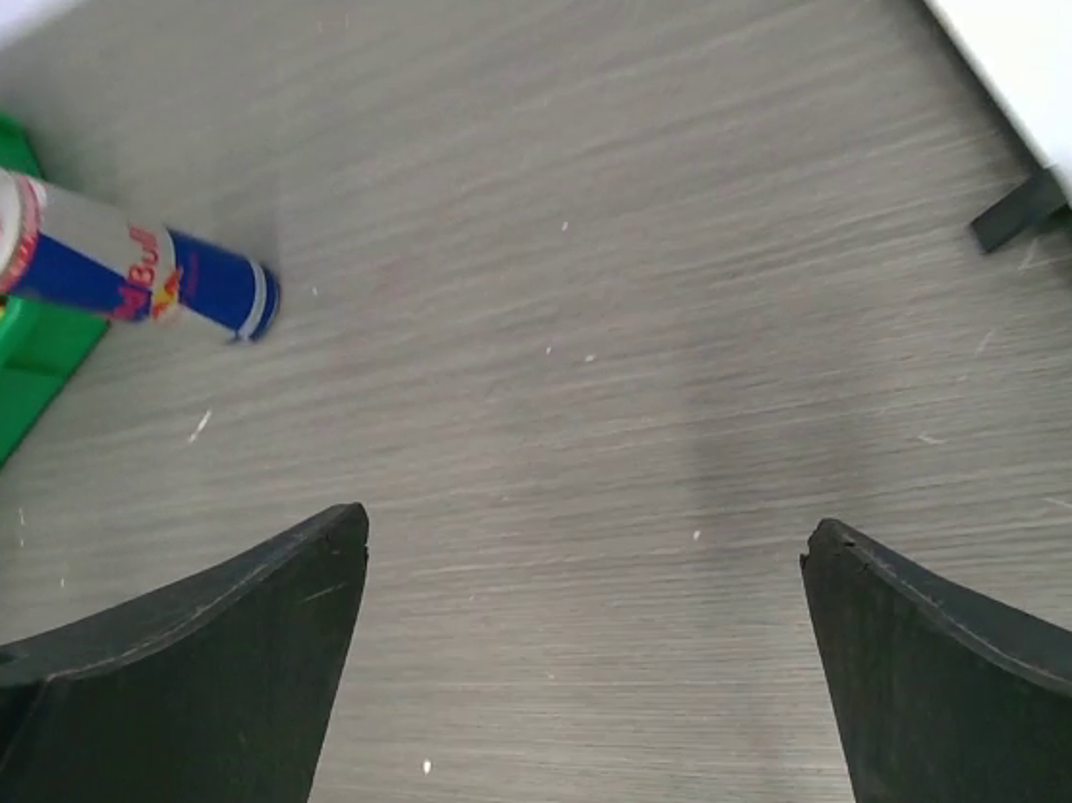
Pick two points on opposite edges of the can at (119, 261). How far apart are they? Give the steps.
Actual span ≈ 4.5 cm
Endpoints: (103, 314), (133, 220)
Span in the image = sqrt((133 - 103)^2 + (314 - 220)^2) = 99 px
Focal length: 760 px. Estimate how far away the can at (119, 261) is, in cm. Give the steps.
Depth = focal length * actual span / span in the image = 760 * 4.5 / 99 = 34.5 cm
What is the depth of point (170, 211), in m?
0.47
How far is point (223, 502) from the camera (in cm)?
42.8
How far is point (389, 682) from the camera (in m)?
0.37
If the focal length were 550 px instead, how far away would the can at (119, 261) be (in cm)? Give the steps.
Depth = focal length * actual span / span in the image = 550 * 4.5 / 99 = 25.0 cm
